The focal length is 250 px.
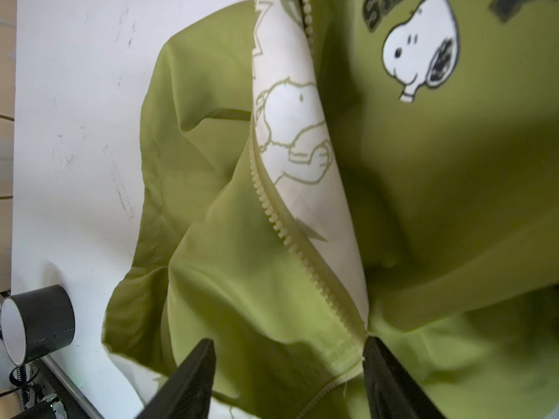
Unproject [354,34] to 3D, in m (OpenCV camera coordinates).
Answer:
(0.033, -0.071, 0.108)

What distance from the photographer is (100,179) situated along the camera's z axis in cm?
31.4

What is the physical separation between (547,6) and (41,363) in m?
0.631

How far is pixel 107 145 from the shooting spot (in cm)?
30.2

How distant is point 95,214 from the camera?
32.2 cm

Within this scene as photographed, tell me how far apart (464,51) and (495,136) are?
0.032 metres

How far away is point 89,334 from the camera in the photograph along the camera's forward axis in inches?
13.53

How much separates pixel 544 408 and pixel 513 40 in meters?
0.140

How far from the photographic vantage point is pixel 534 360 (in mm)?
100

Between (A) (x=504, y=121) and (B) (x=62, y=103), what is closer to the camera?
(A) (x=504, y=121)

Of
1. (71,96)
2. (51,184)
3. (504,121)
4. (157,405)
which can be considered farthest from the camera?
(51,184)

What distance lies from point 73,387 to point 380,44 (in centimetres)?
52.6

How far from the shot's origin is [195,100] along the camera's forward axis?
19.4 cm

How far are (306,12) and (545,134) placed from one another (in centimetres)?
9.5

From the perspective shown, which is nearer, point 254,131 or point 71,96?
point 254,131

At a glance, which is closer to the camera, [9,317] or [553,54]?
[553,54]

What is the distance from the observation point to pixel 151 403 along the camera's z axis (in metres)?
0.067

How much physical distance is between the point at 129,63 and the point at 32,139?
26.2 cm

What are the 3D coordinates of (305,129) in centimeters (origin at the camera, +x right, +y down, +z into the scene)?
(1.0, -2.8, 9.4)

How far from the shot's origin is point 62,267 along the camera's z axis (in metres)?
0.374

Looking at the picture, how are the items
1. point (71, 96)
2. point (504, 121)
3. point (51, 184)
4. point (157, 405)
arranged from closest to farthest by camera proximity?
point (157, 405) < point (504, 121) < point (71, 96) < point (51, 184)

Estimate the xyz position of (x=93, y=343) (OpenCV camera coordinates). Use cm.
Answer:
(-24.3, 16.5, 33.9)

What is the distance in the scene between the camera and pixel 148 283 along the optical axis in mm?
195
